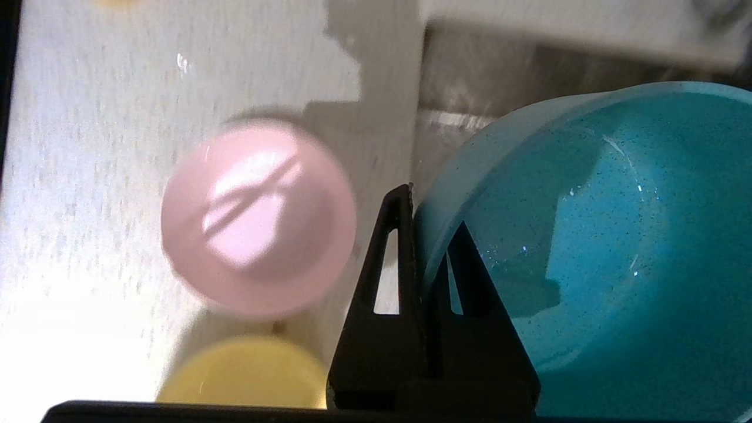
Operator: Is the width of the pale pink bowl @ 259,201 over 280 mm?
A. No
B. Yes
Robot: A
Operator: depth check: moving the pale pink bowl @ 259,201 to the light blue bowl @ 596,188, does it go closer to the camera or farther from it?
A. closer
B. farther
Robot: A
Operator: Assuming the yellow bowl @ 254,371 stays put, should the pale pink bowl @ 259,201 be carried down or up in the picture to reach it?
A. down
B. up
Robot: A
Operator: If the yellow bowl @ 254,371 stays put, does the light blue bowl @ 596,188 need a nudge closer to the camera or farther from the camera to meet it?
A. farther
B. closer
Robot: A
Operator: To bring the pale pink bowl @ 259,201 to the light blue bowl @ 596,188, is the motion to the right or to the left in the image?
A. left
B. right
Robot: B
